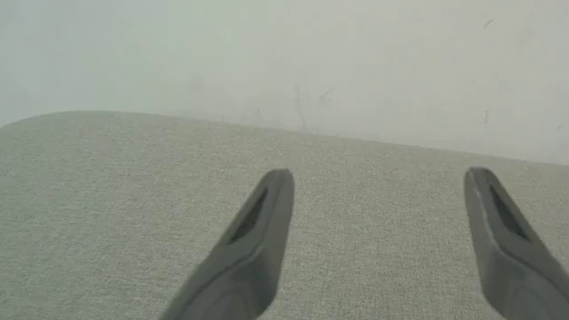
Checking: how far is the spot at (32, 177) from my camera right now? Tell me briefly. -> The spot at (32, 177) lies at roughly 40.6 centimetres from the camera.
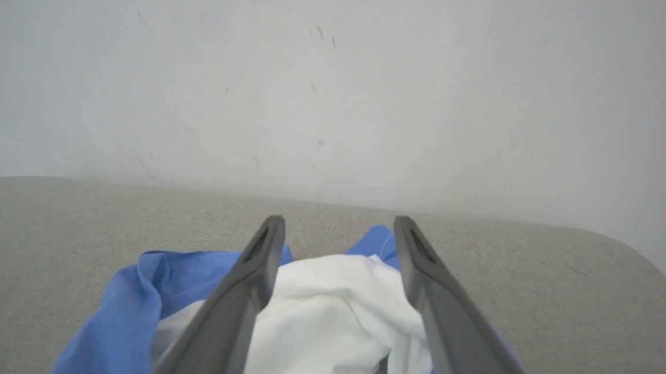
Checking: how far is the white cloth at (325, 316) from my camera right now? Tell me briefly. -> The white cloth at (325, 316) lies at roughly 19.5 centimetres from the camera.
